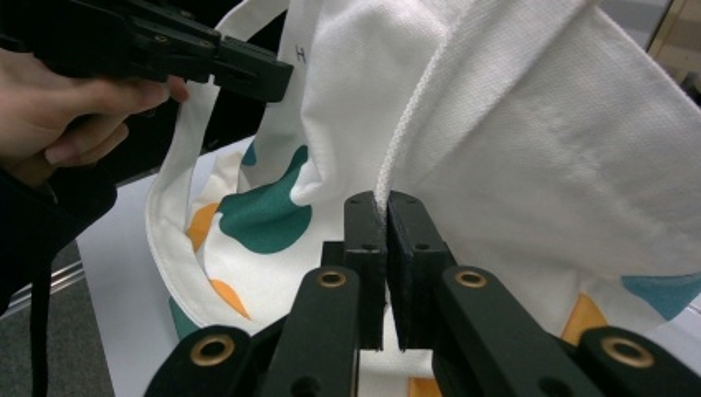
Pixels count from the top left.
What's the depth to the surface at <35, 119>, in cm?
17.8
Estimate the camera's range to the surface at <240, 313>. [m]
0.241
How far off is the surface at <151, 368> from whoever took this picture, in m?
0.251
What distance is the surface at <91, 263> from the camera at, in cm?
32.2
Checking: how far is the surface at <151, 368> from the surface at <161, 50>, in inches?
8.3
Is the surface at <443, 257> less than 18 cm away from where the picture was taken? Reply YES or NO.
YES
